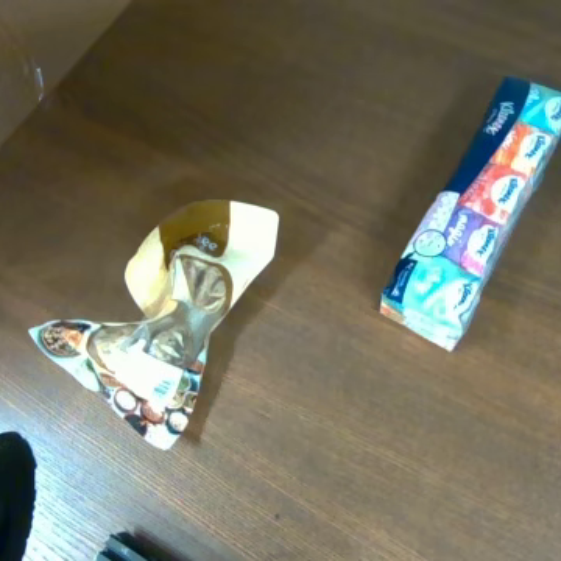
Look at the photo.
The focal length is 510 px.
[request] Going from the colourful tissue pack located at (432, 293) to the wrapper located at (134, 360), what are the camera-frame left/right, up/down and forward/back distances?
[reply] 23.8cm to the left; 5.4cm down; 0.7cm forward
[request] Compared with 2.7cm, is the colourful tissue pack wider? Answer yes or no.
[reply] yes
